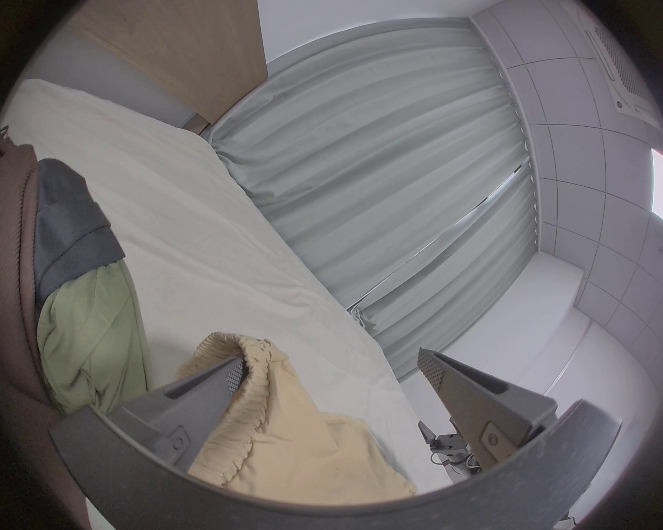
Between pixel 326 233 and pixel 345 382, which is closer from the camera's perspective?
pixel 345 382

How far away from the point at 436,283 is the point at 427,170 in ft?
2.85

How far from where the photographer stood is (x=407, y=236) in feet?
3.79

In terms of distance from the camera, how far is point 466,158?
100.0 centimetres

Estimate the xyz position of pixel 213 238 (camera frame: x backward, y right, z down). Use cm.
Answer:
(-34.6, -25.7, -5.8)

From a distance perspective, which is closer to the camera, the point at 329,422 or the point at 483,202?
the point at 329,422

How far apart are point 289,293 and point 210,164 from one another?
614mm

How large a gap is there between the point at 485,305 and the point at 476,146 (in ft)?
5.45

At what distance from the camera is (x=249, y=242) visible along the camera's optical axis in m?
0.52

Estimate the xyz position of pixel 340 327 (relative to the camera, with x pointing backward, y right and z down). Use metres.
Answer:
(-0.834, 0.043, 0.297)

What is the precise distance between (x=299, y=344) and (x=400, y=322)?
135.6cm

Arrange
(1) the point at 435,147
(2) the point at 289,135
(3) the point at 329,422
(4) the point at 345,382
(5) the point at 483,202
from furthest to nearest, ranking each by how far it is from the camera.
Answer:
(5) the point at 483,202, (1) the point at 435,147, (2) the point at 289,135, (4) the point at 345,382, (3) the point at 329,422

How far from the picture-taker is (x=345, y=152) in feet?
2.87

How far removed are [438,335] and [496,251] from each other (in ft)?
3.44

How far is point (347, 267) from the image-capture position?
3.866ft

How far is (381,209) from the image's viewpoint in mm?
1052

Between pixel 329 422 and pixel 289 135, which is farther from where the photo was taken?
pixel 289 135

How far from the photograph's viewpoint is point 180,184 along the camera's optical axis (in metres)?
0.32

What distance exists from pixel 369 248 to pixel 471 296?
4.295 ft

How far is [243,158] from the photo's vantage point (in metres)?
0.79

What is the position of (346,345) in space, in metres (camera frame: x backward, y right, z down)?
(-0.708, 0.062, 0.333)

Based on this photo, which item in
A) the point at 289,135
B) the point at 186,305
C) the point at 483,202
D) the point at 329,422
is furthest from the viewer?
the point at 483,202

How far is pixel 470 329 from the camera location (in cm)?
172.1
